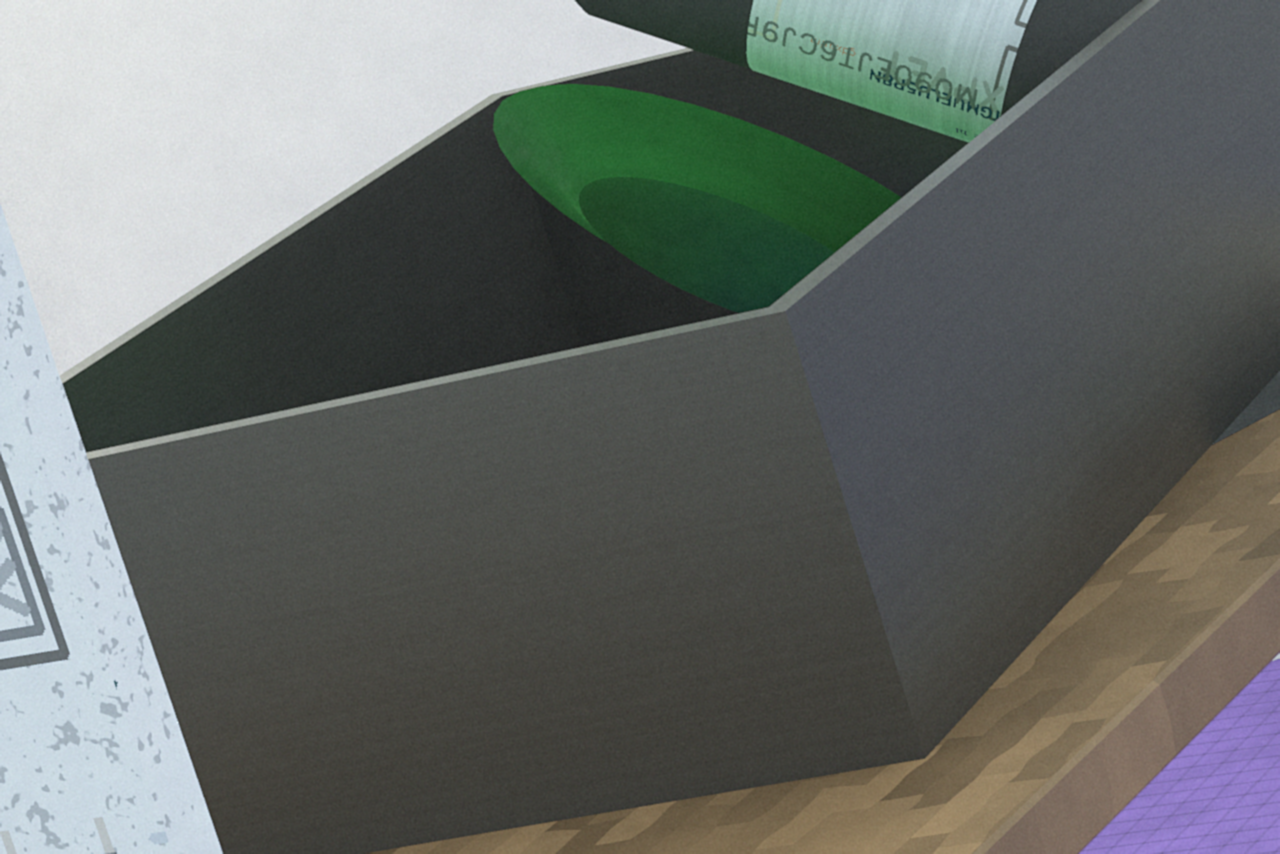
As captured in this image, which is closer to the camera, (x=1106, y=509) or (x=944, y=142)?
(x=1106, y=509)

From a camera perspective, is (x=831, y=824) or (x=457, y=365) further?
(x=457, y=365)

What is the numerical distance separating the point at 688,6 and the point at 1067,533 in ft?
1.17

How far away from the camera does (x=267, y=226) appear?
16.474 feet

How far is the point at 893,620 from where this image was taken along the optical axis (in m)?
1.96

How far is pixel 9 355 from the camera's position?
4.681ft

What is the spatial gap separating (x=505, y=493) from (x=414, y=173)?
550 mm

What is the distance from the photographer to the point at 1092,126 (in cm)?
221.1

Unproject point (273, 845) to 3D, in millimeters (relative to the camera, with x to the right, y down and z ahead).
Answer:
(-138, 158, 2079)

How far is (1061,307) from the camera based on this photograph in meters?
2.15

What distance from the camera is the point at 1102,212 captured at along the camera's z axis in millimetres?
2204

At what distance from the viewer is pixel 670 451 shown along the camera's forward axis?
1.96 metres

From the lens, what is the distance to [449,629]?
6.624 feet

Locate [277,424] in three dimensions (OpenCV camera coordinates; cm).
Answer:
(-13.3, -0.1, 201.9)

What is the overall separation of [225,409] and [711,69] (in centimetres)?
34.8

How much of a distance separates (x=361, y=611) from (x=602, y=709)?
0.10m
